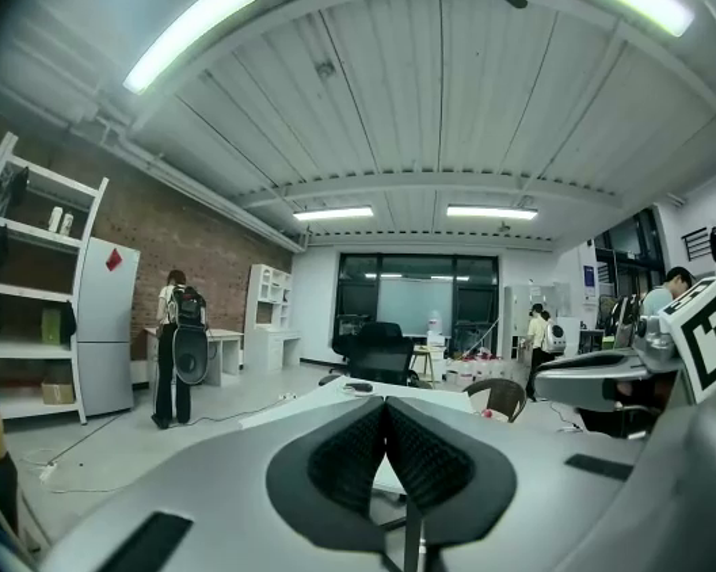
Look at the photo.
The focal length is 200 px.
Could you estimate how far the spot at (x=499, y=145) is from the camera? Use a full sentence.
The estimated depth of the spot at (x=499, y=145) from the camera is 5.2 feet.

Please tell me the depth of the spot at (x=217, y=186) as seen from the camera. Tell me briefly.
The spot at (x=217, y=186) is at a depth of 9.3 feet.

Judge whether the spot at (x=509, y=190) lies more than 3 feet away from the camera.
Yes

Find the distance between the spot at (x=317, y=349) and the camera. Tell me briefly.
The spot at (x=317, y=349) sits 13.7 feet from the camera.

Between the spot at (x=463, y=258) and the spot at (x=217, y=186), how far is it? Use a full sentence.
The direct distance between the spot at (x=217, y=186) and the spot at (x=463, y=258) works out to 15.5 feet.

Estimate the camera's range to the spot at (x=224, y=228). Use a full sentence.
From the look of it, the spot at (x=224, y=228) is 10.2 feet from the camera.

What's the z-distance of the spot at (x=463, y=258) from the camera? Tell me briefly.
The depth of the spot at (x=463, y=258) is 13.2 feet.

need distance the spot at (x=499, y=145) to the spot at (x=522, y=307)
Use a full sentence.
Measured point to point, the spot at (x=499, y=145) and the spot at (x=522, y=307) are 8.5 feet apart.

